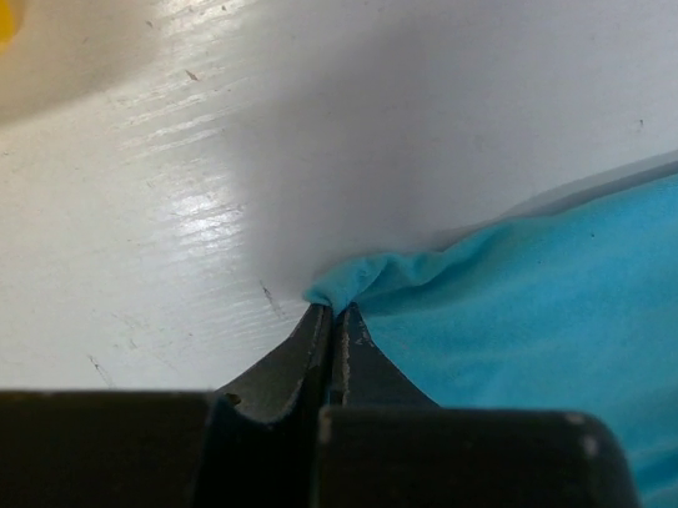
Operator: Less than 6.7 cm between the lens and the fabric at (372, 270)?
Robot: No
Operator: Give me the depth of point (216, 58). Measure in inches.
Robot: 4.5 in
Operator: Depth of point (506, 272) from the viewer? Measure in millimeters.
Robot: 147 mm
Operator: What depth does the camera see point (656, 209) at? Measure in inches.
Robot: 5.4 in
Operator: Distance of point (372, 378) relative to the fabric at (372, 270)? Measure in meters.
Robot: 0.062 m
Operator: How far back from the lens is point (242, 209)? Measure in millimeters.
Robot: 137 mm
